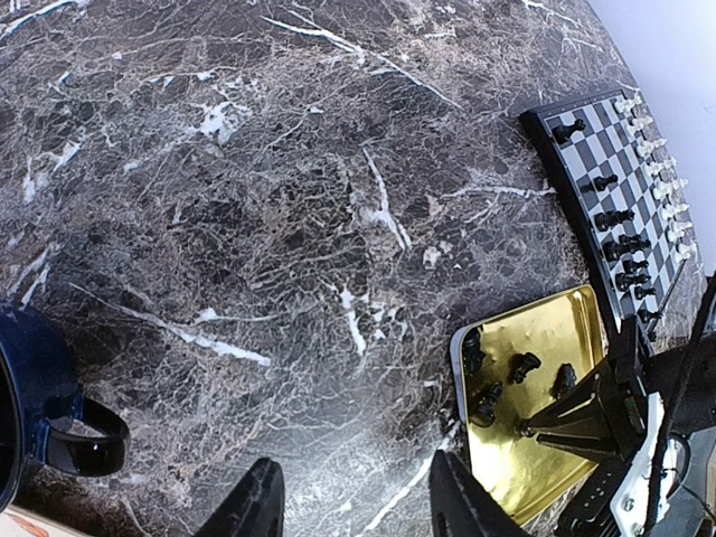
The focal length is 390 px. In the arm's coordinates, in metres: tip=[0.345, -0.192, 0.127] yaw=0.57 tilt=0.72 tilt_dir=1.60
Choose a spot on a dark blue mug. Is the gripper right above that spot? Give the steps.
Dark blue mug: at (40, 391)
Spot straight below the gripper: (269, 407)
Offset right in the picture ≈ -0.100 m
Offset up in the picture ≈ 0.014 m
Picture right, in the arm's axes = (cos(yaw), sin(yaw)) = (cos(0.57), sin(0.57)) = (0.842, 0.540)
Picture up, in the arm's axes = (-sin(yaw), cos(yaw)) = (-0.540, 0.842)
Move = offset right × picture right + offset up × picture up = -0.100 × (0.842, 0.540) + 0.014 × (-0.540, 0.842) = (-0.092, -0.042) m
Goal = tip + move = (0.345, -0.192) + (-0.092, -0.042) = (0.253, -0.234) m
Length of the move = √((-0.092)² + (-0.042)²) = 0.101 m
Lined up (within 0.02 m)? 0.101 ≥ 0.02, so no
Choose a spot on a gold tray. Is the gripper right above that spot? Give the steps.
Gold tray: at (526, 474)
Spot straight below the gripper: (269, 407)
Offset right in the picture ≈ 0.201 m
Offset up in the picture ≈ -0.081 m
Picture right, in the arm's axes = (cos(yaw), sin(yaw)) = (cos(0.57), sin(0.57)) = (0.842, 0.540)
Picture up, in the arm's axes = (-sin(yaw), cos(yaw)) = (-0.540, 0.842)
Move = offset right × picture right + offset up × picture up = 0.201 × (0.842, 0.540) + (-0.081) × (-0.540, 0.842) = (0.213, 0.040) m
Goal = tip + move = (0.345, -0.192) + (0.213, 0.040) = (0.558, -0.152) m
Length of the move = √(0.213² + 0.040²) = 0.217 m
Lined up (within 0.02 m)? 0.217 ≥ 0.02, so no
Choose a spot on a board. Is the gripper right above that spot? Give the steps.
Board: at (602, 150)
Spot straight below the gripper: (269, 407)
Offset right in the picture ≈ 0.342 m
Offset up in the picture ≈ 0.224 m
Picture right, in the arm's axes = (cos(yaw), sin(yaw)) = (cos(0.57), sin(0.57)) = (0.842, 0.540)
Picture up, in the arm's axes = (-sin(yaw), cos(yaw)) = (-0.540, 0.842)
Move = offset right × picture right + offset up × picture up = 0.342 × (0.842, 0.540) + 0.224 × (-0.540, 0.842) = (0.167, 0.373) m
Goal = tip + move = (0.345, -0.192) + (0.167, 0.373) = (0.512, 0.181) m
Length of the move = √(0.167² + 0.373²) = 0.409 m
Lined up (within 0.02 m)? 0.409 ≥ 0.02, so no
